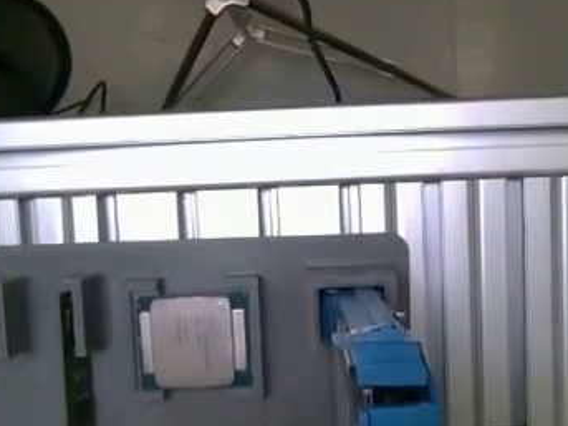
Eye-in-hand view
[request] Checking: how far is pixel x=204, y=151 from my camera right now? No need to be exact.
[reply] 33 cm
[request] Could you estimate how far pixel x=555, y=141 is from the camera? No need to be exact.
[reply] 32 cm
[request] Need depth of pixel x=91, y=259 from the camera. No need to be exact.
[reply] 33 cm
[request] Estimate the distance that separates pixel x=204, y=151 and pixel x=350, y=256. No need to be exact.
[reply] 9 cm
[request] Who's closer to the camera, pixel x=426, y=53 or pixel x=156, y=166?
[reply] pixel x=156, y=166
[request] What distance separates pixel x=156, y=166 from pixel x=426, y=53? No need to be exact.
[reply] 91 cm
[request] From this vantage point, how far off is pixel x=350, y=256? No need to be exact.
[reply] 31 cm
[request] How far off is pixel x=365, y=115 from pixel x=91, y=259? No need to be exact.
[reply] 15 cm
